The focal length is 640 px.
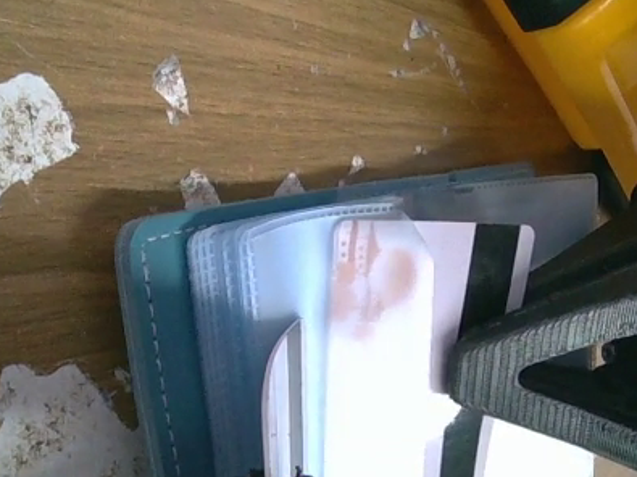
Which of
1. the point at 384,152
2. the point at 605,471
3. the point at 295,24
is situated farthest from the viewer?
the point at 605,471

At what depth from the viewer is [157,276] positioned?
0.097 metres

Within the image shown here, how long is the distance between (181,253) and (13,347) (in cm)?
2.9

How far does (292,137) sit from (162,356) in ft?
0.179

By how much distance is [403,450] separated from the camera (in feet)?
0.461

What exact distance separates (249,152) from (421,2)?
0.076m

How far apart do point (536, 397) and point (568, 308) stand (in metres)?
0.022

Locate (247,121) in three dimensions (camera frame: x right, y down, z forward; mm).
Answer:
(-13, -22, 121)

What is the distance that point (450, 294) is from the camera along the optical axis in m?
0.144

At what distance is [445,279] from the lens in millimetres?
143

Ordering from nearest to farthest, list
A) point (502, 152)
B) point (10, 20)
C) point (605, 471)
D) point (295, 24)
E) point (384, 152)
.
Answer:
point (10, 20), point (295, 24), point (384, 152), point (502, 152), point (605, 471)

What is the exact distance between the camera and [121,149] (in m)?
0.099

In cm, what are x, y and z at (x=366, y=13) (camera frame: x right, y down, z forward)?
(1.1, -5.1, 15.0)

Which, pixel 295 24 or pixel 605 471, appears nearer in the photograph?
pixel 295 24

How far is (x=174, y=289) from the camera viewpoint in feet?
0.326

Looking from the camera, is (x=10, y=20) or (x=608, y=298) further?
(x=608, y=298)

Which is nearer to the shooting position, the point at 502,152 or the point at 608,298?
the point at 608,298

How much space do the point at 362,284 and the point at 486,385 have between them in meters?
0.041

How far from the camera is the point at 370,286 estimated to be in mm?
130

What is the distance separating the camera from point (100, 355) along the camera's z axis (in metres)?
0.096

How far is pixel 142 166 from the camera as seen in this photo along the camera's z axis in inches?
4.02

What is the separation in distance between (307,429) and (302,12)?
0.084m

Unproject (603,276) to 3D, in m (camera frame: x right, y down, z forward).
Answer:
(0.064, 0.009, 0.146)
